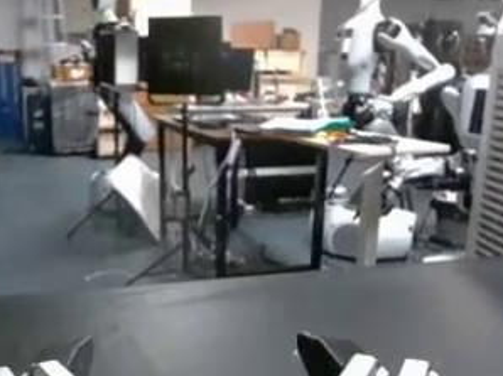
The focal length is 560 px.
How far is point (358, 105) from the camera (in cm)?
274.3
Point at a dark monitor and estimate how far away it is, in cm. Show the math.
Location: (184, 58)
Endpoints: (184, 17), (184, 93)
Size in the image = 93 - 17 = 76 px
Real size ~ 30.3 cm
Depth = focal length * real size / size in the image = 560 * 30.3 / 76 = 223.3 cm
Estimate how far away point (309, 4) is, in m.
7.671
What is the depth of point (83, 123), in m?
6.148
